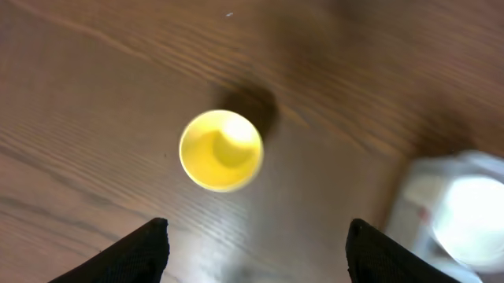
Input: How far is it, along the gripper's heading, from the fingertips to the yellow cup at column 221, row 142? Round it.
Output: 0.22 m from the fingertips.
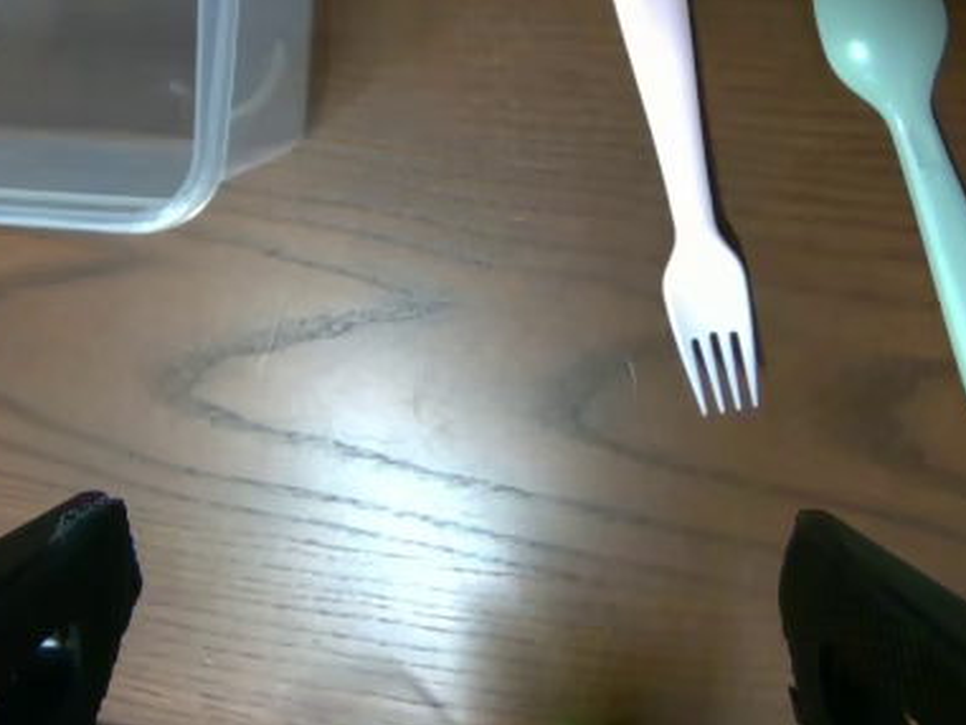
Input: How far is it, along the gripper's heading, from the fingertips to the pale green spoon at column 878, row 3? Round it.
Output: 0.17 m from the fingertips.
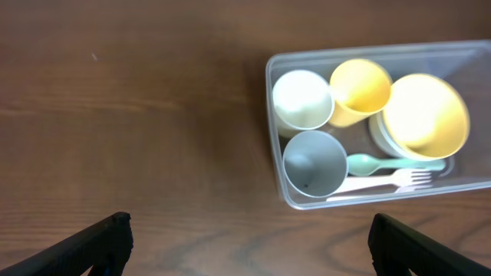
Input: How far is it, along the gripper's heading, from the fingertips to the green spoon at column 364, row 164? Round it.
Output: 0.24 m from the fingertips.
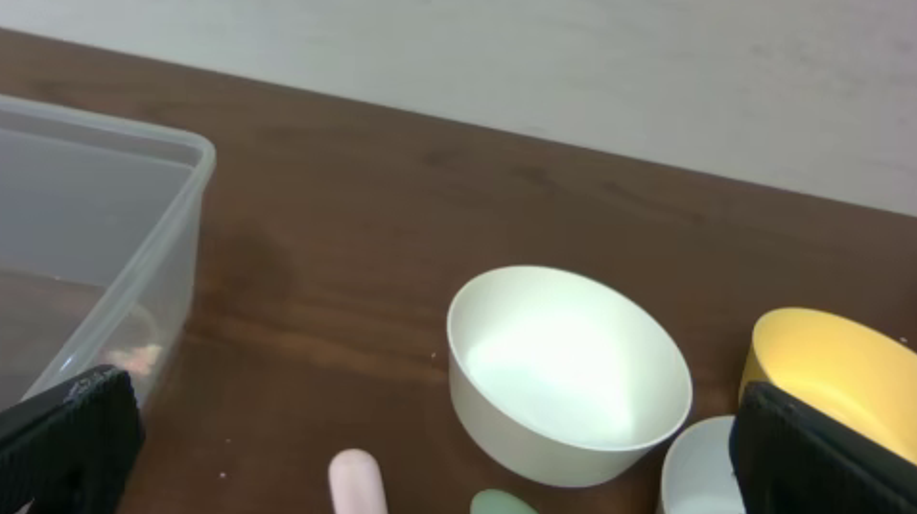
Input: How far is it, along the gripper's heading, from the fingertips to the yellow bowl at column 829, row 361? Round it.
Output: 0.22 m from the fingertips.
